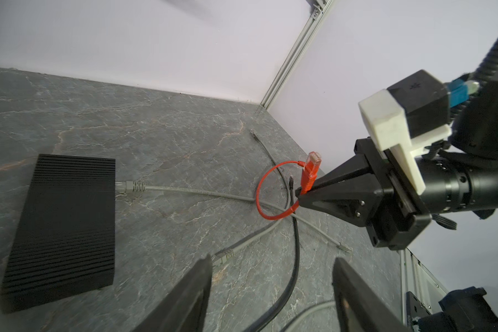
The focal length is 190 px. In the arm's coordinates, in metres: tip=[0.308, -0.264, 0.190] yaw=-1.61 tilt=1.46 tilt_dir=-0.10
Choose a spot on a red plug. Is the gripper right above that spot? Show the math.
Red plug: pixel (312, 163)
Spot straight below the gripper: below the picture
Error right in the picture ≈ 0.039 m
Error up in the picture ≈ 0.098 m
Picture right, in the arm's axes = (cos(yaw), sin(yaw)) = (cos(-1.61), sin(-1.61)) = (-0.039, -0.999)
Picture up, in the arm's axes = (-sin(yaw), cos(yaw)) = (0.999, -0.039)
Move = error right × picture right + error up × picture up = 0.039 × (-0.039, -0.999) + 0.098 × (0.999, -0.039) = (0.096, -0.043) m
Goal = tip + move = (0.308, -0.264) + (0.096, -0.043) = (0.404, -0.307) m
Length of the move = √(0.096² + (-0.043)²) = 0.105 m
Lined up (within 0.02 m)? 0.105 ≥ 0.02, so no
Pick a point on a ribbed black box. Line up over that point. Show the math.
Ribbed black box: pixel (61, 257)
Spot straight below the gripper: below the picture
Error right in the picture ≈ -0.124 m
Error up in the picture ≈ 0.044 m
Picture right, in the arm's axes = (cos(yaw), sin(yaw)) = (cos(-1.61), sin(-1.61)) = (-0.039, -0.999)
Picture up, in the arm's axes = (-sin(yaw), cos(yaw)) = (0.999, -0.039)
Move = error right × picture right + error up × picture up = -0.124 × (-0.039, -0.999) + 0.044 × (0.999, -0.039) = (0.049, 0.122) m
Goal = tip + move = (0.308, -0.264) + (0.049, 0.122) = (0.357, -0.142) m
Length of the move = √(0.049² + 0.122²) = 0.131 m
Lined up to begin with (within 0.02 m)? 0.131 ≥ 0.02, so no
